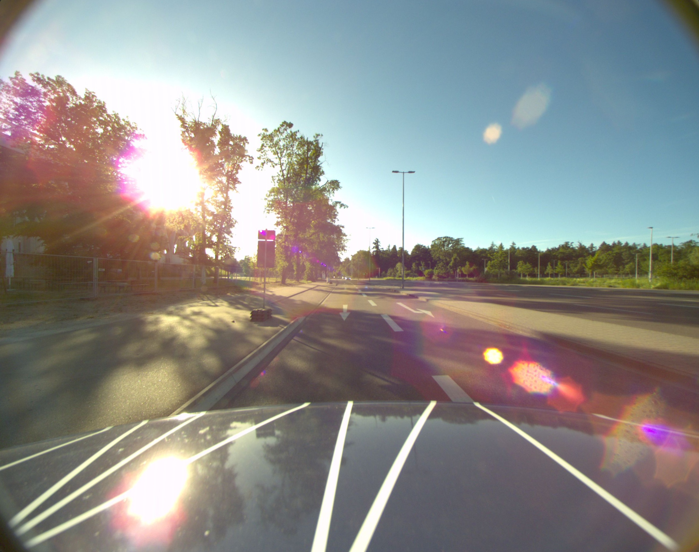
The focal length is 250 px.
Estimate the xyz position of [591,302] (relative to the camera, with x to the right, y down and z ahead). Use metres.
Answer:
(12.22, 1.23, 12.48)

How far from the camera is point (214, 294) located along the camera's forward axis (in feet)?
55.3

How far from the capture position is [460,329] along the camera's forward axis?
23.7ft

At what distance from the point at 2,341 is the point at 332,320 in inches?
318

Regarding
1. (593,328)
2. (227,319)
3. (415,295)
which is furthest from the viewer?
(415,295)

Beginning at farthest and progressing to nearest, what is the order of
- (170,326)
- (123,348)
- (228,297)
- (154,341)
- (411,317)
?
(228,297), (411,317), (170,326), (154,341), (123,348)

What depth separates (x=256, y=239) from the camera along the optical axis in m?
8.10

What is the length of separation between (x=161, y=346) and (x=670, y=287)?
32.6 m

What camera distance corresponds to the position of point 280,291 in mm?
21893

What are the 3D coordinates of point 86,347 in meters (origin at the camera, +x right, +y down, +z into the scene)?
(-5.51, 1.44, 5.12)

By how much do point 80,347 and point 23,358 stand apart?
30.0 inches

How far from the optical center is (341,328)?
791cm

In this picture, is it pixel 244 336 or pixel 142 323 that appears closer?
pixel 244 336

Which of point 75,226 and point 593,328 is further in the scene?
point 75,226

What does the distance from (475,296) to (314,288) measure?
18.0m

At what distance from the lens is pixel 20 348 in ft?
16.5

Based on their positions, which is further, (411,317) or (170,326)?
(411,317)

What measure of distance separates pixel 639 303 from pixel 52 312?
2482 centimetres

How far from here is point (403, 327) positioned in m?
7.71

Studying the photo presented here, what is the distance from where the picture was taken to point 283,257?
3492 cm

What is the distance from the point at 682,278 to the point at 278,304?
30429 mm

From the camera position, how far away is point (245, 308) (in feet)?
37.5

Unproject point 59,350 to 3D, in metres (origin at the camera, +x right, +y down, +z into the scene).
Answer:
(-5.87, 1.45, 4.94)
